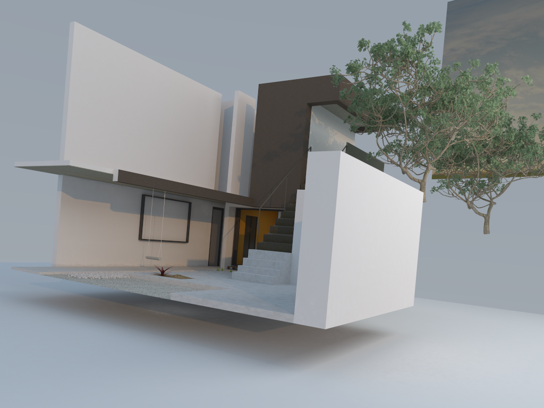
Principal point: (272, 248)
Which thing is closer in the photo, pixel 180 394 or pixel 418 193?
pixel 180 394

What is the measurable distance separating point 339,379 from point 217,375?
1.60 meters

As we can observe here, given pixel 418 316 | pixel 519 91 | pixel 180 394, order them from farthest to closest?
pixel 519 91 > pixel 418 316 > pixel 180 394

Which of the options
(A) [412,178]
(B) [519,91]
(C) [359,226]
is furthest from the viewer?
(B) [519,91]

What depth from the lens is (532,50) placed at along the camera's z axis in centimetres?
2073

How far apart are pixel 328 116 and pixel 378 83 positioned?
95.5 inches

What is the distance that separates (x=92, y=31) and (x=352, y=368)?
1009 centimetres

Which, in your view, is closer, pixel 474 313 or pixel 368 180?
pixel 368 180

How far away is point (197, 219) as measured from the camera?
50.0 feet

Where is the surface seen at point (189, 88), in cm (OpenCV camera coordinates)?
(-254, -490, 1442)

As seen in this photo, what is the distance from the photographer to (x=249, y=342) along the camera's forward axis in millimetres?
7887

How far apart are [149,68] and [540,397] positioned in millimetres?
12004

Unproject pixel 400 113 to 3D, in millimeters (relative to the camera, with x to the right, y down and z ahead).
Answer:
(3154, -3303, 11484)

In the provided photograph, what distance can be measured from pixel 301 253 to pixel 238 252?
31.4ft

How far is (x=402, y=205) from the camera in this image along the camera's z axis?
8598 mm

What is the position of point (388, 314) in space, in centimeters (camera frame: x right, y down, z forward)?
(318, 181, 1286)

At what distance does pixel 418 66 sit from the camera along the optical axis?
9689mm

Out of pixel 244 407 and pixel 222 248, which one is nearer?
pixel 244 407

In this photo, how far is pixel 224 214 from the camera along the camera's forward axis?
53.7 ft

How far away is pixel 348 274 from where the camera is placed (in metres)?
6.69

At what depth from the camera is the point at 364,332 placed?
9.79 metres

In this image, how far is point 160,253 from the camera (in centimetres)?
1395

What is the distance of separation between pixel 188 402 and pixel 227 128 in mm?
12937
